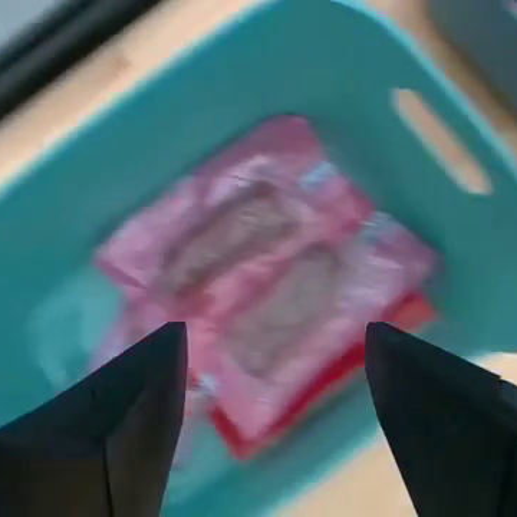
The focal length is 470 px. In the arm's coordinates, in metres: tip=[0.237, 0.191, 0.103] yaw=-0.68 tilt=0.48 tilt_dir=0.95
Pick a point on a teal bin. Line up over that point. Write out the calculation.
Teal bin: pixel (3, 303)
Where the gripper would land: (274, 336)
Offset right in the image: about -0.112 m
Offset up in the image: about 0.013 m
Image right, in the arm's axes = (cos(yaw), sin(yaw)) = (cos(-0.68), sin(-0.68)) = (0.778, -0.629)
Image up, in the arm's axes = (-sin(yaw), cos(yaw)) = (0.629, 0.778)
Move = offset right * image right + offset up * image up = -0.112 * (0.778, -0.629) + 0.013 * (0.629, 0.778) = (-0.079, 0.081) m
New position = tip + move = (0.237, 0.191) + (-0.079, 0.081) = (0.158, 0.272) m
Distance to move = sqrt((-0.079)^2 + 0.081^2) = 0.113 m
Already lined up (within 0.02 m)? 0.113 >= 0.02, so no
